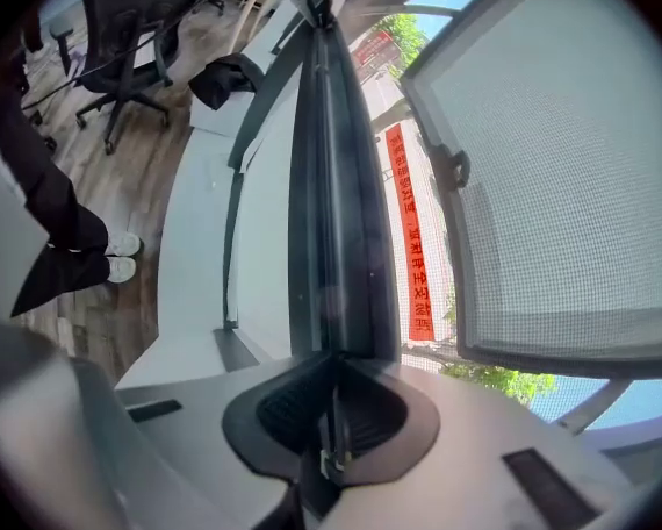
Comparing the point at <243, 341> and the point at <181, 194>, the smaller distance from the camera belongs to the point at <243, 341>.
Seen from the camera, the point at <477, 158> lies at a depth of 26.6 cm.
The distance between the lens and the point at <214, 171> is 79.0 cm.
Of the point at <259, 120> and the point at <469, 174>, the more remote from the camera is the point at <259, 120>.
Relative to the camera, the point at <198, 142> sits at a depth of 73.1 cm.
